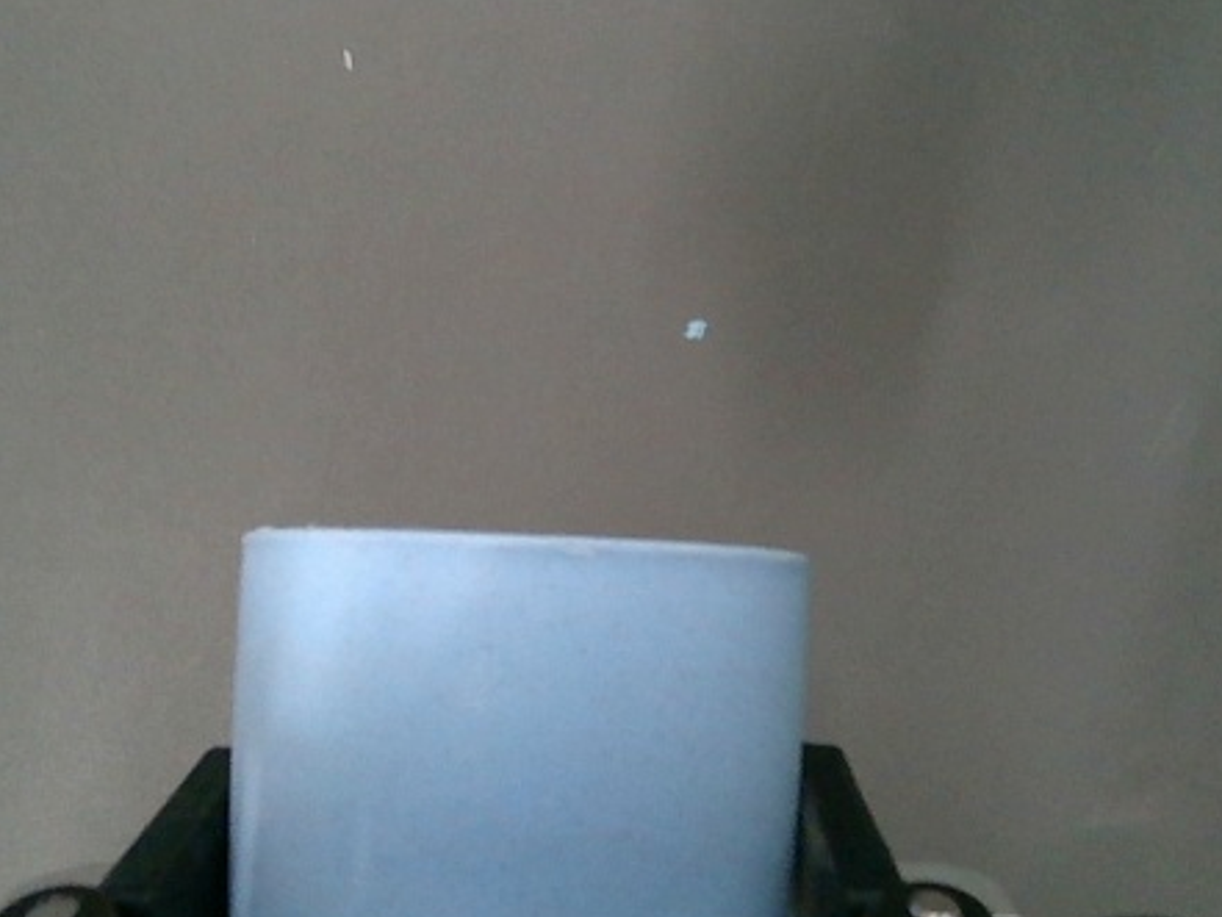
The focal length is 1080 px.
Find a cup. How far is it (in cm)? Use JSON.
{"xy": [519, 743], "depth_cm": 11.0}
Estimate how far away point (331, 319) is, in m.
0.395
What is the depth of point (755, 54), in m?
0.397
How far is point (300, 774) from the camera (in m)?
0.116
